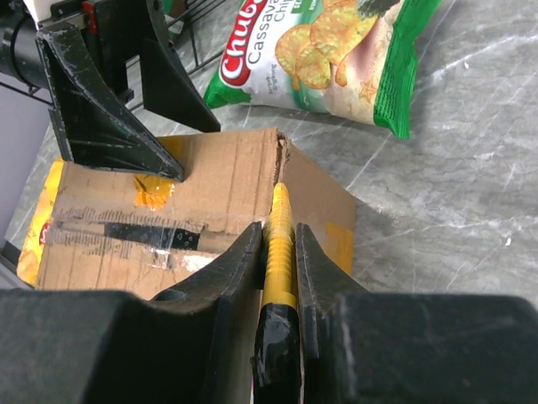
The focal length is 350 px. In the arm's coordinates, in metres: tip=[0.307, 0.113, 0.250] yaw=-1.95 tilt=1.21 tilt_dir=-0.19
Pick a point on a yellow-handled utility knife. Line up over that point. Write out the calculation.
Yellow-handled utility knife: pixel (281, 210)
Going straight down, the gripper lands at: (397, 265)
Offset right in the picture ~ 0.001 m
Offset up in the picture ~ 0.009 m
Picture right, in the arm's axes = (cos(yaw), sin(yaw)) = (cos(-1.95), sin(-1.95)) = (-0.370, -0.929)
Picture up, in the arm's axes = (-sin(yaw), cos(yaw)) = (0.929, -0.370)
Move = offset right * picture right + offset up * picture up = 0.001 * (-0.370, -0.929) + 0.009 * (0.929, -0.370) = (0.008, -0.004) m
New position = tip + move = (0.307, 0.113) + (0.008, -0.004) = (0.315, 0.109) m
Length of the move = sqrt(0.008**2 + (-0.004)**2) = 0.009 m
Already lined up (within 0.02 m)? 0.009 < 0.02, so yes
